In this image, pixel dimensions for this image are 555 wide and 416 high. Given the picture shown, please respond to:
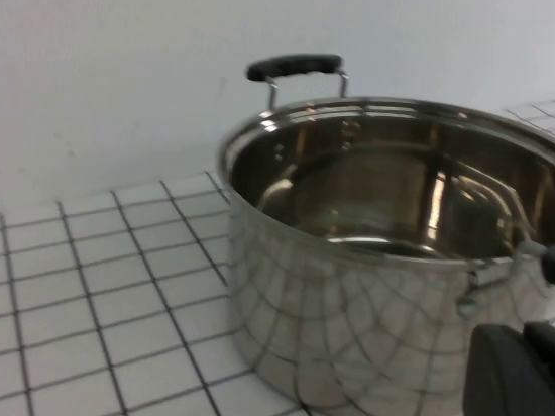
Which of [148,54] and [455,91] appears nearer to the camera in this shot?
[148,54]

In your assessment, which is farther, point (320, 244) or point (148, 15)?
point (148, 15)

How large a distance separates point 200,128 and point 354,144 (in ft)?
0.598

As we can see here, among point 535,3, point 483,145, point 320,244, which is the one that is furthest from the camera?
point 535,3

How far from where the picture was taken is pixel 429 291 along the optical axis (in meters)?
0.287

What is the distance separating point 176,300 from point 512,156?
10.39 inches

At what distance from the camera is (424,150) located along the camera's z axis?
47.3 cm

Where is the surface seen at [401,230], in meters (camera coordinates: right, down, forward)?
(0.100, 0.018, 0.494)

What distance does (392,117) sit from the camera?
1.572ft

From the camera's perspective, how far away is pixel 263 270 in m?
0.327

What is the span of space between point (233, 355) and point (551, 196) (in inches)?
9.08

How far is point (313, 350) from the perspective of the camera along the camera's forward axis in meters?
0.332

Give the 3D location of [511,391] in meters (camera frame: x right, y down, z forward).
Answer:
(0.032, 0.026, 0.085)

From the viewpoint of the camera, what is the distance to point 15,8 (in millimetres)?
474

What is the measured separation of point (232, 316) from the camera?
0.387 metres

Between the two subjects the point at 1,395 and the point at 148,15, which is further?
the point at 148,15

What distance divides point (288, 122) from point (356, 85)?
0.250 metres

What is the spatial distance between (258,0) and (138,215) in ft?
0.752

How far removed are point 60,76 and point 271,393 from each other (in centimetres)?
32.0

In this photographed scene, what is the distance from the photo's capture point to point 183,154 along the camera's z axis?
24.10 inches

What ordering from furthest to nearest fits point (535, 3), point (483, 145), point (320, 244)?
point (535, 3)
point (483, 145)
point (320, 244)

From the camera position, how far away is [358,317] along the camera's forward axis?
307 millimetres

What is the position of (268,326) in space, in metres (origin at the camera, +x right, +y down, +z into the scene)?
(-0.005, 0.068, 0.345)
